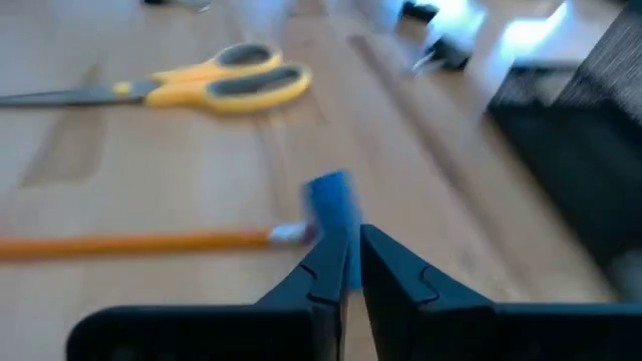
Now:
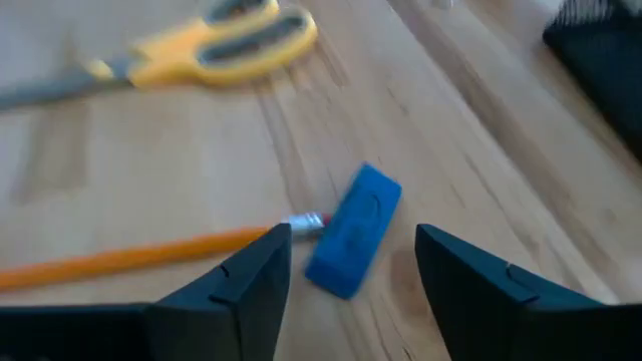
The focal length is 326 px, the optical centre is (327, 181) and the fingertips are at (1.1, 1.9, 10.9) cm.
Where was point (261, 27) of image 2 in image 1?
[264, 74]
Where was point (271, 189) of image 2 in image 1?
[259, 199]
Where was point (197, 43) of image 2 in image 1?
[207, 79]
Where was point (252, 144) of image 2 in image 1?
[245, 163]
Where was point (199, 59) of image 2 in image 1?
[208, 91]
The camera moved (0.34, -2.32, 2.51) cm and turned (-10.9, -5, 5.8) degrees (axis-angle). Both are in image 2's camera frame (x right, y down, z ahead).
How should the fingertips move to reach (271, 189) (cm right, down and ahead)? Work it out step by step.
In image 1: (259, 199)
Lens distortion: small
With the camera's turn undone = (259, 199) rotated by (10.9, 5, -5.8) degrees = (287, 142)
Shift in y = 142 − 189 = -47 px
Pixels from centre = 142 − 181 = -39 px
Depth = (focal length × move down − pixels from centre × move ahead) ÷ shift = (326 × (-2.32) − (-39) × 2.51) ÷ (-47) = (-756.32 − (-97.89)) ÷ (-47) = -658.43 ÷ (-47) = 14.0 cm
Right of the camera = (x − centre x) × depth ÷ focal length = (271 − 327) × 14.0 ÷ 326 = -2.4 cm
Down from the camera = (y − centre y) × depth ÷ focal length = (189 − 181) × 14.0 ÷ 326 = 0.3 cm
Offset = (right, down, depth) − fingertips = (-2.4, 0.3, 14.0) − (1.1, 1.9, 10.9) = (-3.5, -1.6, 3.1) cm
Between the fingers? no
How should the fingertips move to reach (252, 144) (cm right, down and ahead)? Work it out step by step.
In image 1: (245, 163)
Lens distortion: small
With the camera's turn undone = (245, 163) rotated by (10.9, 5, -5.8) degrees = (268, 107)
Shift in y = 107 − 144 = -37 px
Pixels from centre = 107 − 181 = -74 px
Depth = (focal length × move down − pixels from centre × move ahead) ÷ shift = (326 × (-2.32) − (-74) × 2.51) ÷ (-37) = (-756.32 − (-185.74)) ÷ (-37) = -570.58 ÷ (-37) = 15.4 cm
Right of the camera = (x − centre x) × depth ÷ focal length = (252 − 327) × 15.4 ÷ 326 = -3.5 cm
Down from the camera = (y − centre y) × depth ÷ focal length = (144 − 181) × 15.4 ÷ 326 = -1.7 cm
Offset = (right, down, depth) − fingertips = (-3.5, -1.7, 15.4) − (1.1, 1.9, 10.9) = (-4.6, -3.6, 4.5) cm
Between the fingers? no
